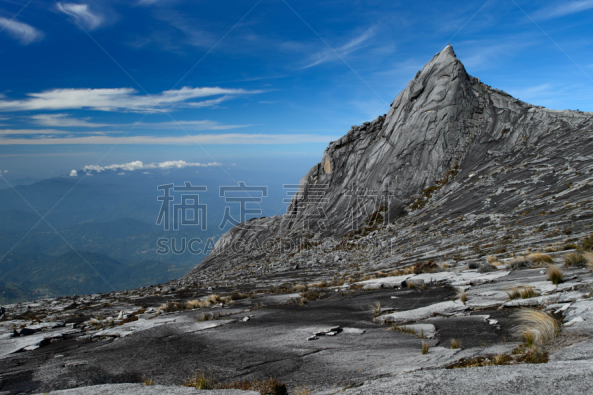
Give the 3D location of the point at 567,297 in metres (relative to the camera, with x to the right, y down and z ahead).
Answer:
(7.80, 2.95, 10.31)

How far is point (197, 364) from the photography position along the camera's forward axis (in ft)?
29.5

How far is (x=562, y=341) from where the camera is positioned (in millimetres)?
6966

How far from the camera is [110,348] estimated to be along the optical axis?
11.4 meters

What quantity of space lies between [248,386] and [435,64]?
6625 cm

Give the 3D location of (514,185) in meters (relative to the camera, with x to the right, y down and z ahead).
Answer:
(24.71, -1.16, 41.18)

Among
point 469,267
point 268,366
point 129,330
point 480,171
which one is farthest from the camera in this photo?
point 480,171

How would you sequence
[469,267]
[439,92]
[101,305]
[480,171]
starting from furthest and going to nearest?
1. [439,92]
2. [480,171]
3. [101,305]
4. [469,267]

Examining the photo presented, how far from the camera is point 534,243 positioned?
2394 centimetres

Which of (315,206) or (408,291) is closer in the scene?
(408,291)

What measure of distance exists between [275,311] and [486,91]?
195 feet

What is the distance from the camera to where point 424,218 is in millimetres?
45749

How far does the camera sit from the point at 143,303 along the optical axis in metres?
25.0

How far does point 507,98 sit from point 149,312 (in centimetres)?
6145

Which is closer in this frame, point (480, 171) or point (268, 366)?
point (268, 366)

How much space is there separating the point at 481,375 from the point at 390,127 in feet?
204

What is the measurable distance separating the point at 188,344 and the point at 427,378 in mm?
8431

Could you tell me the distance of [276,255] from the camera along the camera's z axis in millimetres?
56153

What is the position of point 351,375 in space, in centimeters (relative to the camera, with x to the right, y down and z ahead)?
(111, 370, 693)

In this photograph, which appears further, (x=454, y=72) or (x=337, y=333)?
(x=454, y=72)

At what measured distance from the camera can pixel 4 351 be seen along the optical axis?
1175 centimetres

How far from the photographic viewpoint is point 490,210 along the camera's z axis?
3828cm

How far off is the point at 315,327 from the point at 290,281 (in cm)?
1935
